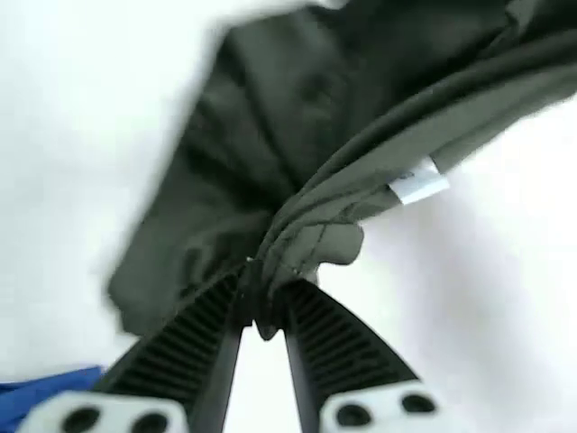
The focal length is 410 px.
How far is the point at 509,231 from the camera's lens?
26.5 centimetres

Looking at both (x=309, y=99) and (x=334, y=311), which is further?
(x=309, y=99)

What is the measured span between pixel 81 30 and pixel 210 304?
23.9 cm

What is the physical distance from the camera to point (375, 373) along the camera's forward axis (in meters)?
0.085

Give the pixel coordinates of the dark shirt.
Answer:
[297, 172]

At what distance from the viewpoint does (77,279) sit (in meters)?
0.282

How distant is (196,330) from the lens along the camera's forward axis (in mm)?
99

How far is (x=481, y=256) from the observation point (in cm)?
26.7

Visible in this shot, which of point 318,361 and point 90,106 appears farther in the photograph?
point 90,106

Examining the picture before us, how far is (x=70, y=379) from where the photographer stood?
27.6cm

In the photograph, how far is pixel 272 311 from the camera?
0.126 m

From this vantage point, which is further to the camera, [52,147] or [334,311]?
[52,147]

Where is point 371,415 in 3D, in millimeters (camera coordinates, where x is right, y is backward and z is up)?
(15, -72, -35)

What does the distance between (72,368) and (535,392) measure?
317mm

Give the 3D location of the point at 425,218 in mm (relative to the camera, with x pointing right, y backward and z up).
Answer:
(90, -267, -1)

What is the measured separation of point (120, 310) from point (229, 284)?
19.2 cm

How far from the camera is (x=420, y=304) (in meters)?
0.272

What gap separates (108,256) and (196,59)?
14.4 cm
